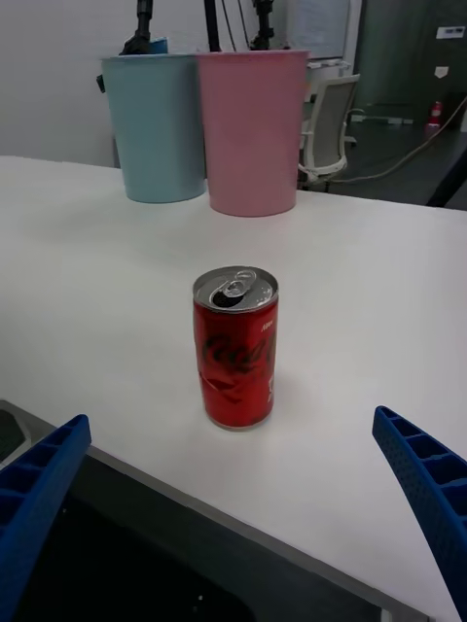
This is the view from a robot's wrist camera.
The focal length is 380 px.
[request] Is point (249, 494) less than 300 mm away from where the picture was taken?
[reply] yes
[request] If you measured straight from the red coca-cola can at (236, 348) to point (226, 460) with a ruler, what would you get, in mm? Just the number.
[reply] 81
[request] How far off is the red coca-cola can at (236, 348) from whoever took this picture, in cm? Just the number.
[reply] 22.4
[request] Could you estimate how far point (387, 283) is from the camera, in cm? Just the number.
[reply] 43.0
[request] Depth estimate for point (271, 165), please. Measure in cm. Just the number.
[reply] 56.8
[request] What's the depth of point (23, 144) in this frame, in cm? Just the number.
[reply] 162.5
